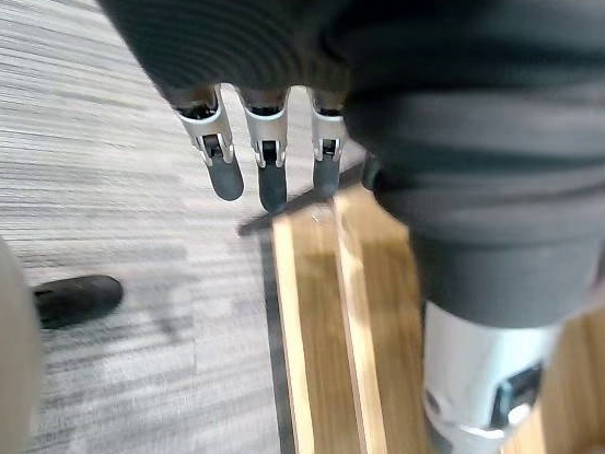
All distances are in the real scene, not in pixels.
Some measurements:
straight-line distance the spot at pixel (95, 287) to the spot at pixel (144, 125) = 29.2 cm
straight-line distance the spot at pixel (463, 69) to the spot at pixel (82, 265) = 58.6 cm
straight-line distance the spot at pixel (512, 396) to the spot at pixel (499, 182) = 4.5 cm
